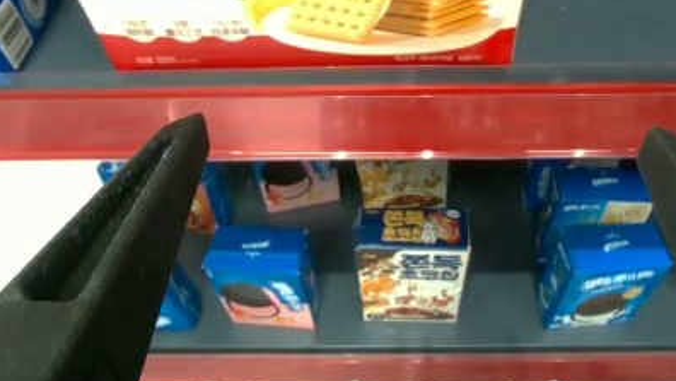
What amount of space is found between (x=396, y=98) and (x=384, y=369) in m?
0.424

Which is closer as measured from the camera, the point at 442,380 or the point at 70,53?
the point at 70,53

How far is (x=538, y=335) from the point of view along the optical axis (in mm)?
613

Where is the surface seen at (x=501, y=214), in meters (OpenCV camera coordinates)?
(0.207, 0.030, 0.698)

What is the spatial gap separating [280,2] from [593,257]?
1.342ft

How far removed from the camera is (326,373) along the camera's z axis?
0.634 metres

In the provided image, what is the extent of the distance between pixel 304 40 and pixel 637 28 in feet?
0.598

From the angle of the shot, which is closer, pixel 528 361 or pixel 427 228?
pixel 427 228

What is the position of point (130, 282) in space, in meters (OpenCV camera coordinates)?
(-0.034, 0.015, 0.094)

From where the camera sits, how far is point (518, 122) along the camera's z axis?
0.286m

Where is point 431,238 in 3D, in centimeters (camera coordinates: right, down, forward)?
(8.8, 4.4, 52.0)

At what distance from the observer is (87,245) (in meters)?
0.095

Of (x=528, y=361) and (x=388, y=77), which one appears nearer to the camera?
(x=388, y=77)

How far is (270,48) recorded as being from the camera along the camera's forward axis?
0.915ft

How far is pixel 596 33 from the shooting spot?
292 millimetres

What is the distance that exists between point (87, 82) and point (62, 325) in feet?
0.818

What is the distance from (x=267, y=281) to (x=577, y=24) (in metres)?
0.380

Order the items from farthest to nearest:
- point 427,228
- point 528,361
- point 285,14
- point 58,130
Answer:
point 528,361, point 427,228, point 58,130, point 285,14

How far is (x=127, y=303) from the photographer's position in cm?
9.4

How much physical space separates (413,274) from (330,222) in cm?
18.2

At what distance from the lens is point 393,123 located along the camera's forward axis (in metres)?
0.292

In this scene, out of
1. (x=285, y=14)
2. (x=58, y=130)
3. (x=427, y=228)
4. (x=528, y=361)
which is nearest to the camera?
(x=285, y=14)

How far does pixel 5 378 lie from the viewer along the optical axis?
0.074 m
